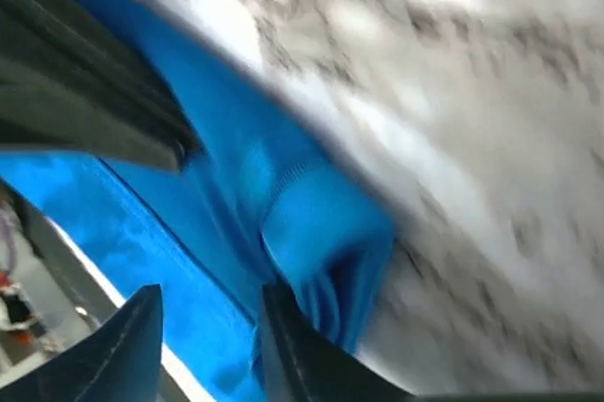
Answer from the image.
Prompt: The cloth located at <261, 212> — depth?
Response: Somewhere near 4.3 inches.

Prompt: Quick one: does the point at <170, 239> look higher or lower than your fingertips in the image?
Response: In the image, the point at <170, 239> appears higher than the fingertips.

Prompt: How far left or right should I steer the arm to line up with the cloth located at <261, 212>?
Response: Close to 0.4 inches right.

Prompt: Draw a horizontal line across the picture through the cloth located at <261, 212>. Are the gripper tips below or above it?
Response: The gripper tips appear below the cloth located at <261, 212> in the picture.

